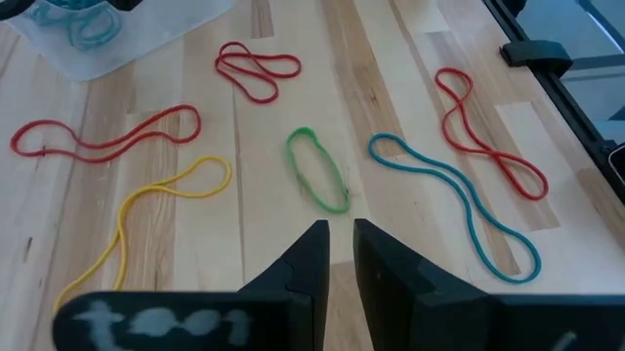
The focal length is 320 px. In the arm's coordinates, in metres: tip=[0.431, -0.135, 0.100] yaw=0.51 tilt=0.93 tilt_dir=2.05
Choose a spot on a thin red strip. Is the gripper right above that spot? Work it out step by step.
Thin red strip: at (502, 157)
Where the gripper would land: (326, 300)
Offset right in the image ≈ 0.140 m
Offset up in the image ≈ 0.105 m
Image right, in the arm's axes = (cos(yaw), sin(yaw)) = (cos(0.51), sin(0.51)) = (0.873, 0.488)
Image up, in the arm's axes = (-sin(yaw), cos(yaw)) = (-0.488, 0.873)
Move = offset right × image right + offset up × image up = 0.140 × (0.873, 0.488) + 0.105 × (-0.488, 0.873) = (0.071, 0.160) m
New position = tip + move = (0.431, -0.135) + (0.071, 0.160) = (0.502, 0.025) m
Distance to move = √(0.071² + 0.160²) = 0.175 m
Lined up (within 0.02 m)? 0.175 ≥ 0.02, so no
